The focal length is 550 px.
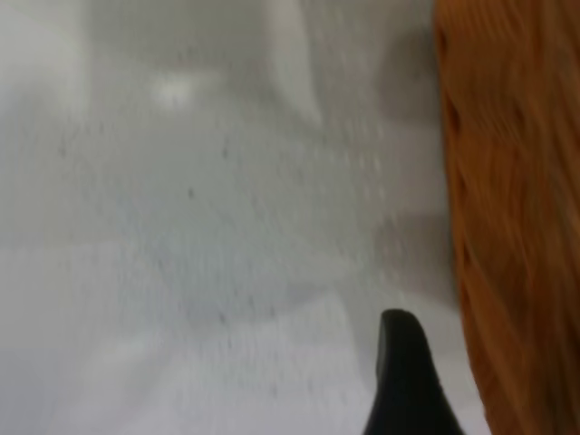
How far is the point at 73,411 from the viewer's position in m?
0.184

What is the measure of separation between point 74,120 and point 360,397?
0.471 feet

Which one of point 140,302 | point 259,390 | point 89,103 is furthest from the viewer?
point 259,390

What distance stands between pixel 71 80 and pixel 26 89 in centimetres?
1.2

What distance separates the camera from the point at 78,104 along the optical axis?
0.516 feet

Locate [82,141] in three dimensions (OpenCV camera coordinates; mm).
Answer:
(-61, -24, 160)

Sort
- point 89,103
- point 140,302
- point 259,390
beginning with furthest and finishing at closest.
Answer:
point 259,390 > point 140,302 > point 89,103

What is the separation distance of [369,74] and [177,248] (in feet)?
0.274

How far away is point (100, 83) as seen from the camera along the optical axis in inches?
6.19

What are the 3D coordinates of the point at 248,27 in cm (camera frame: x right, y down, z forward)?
(-1.4, -5.8, 16.4)

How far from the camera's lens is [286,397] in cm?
20.7

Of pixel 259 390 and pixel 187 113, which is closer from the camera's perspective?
pixel 187 113

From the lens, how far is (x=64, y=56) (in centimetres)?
15.3

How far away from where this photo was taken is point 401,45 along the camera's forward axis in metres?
0.180

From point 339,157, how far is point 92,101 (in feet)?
0.255

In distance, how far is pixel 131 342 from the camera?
0.183 m

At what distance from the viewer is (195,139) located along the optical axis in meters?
0.169

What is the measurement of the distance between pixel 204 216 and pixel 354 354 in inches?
3.17

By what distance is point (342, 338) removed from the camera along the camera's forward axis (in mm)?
207

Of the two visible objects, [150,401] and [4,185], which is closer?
[4,185]

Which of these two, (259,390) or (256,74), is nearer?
(256,74)

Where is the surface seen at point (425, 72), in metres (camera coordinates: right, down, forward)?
(0.043, -0.050, 0.184)

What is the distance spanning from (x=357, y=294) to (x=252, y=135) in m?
0.071
